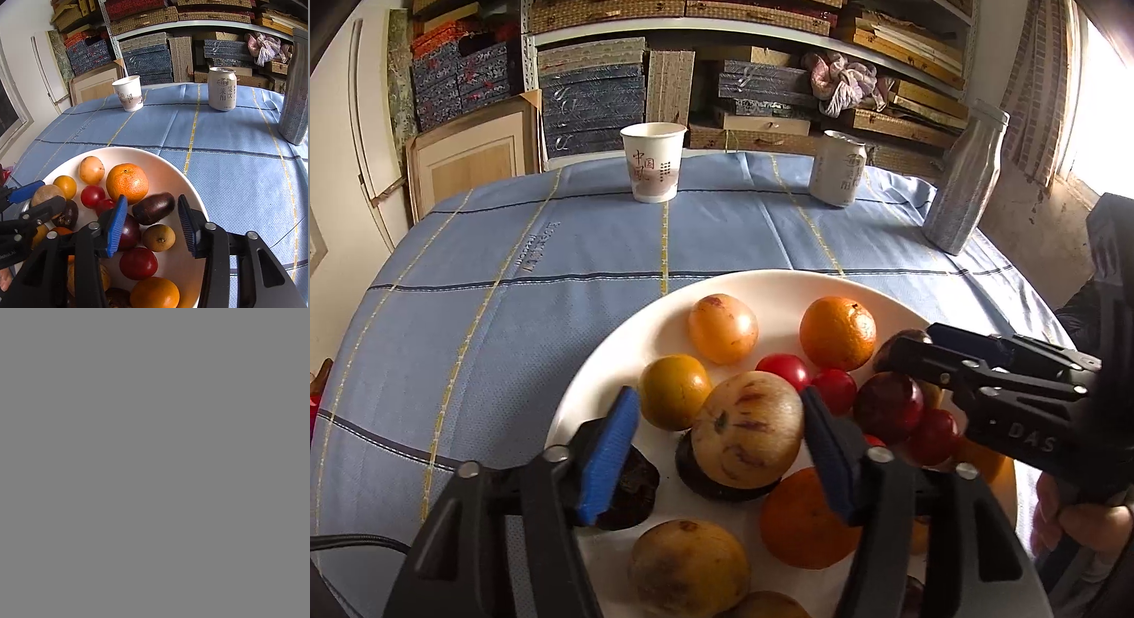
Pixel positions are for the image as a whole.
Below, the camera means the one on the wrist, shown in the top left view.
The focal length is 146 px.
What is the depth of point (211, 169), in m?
0.187
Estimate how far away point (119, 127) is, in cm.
31.9
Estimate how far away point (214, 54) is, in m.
0.783
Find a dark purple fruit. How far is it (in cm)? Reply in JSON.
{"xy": [153, 209], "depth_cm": 11.2}
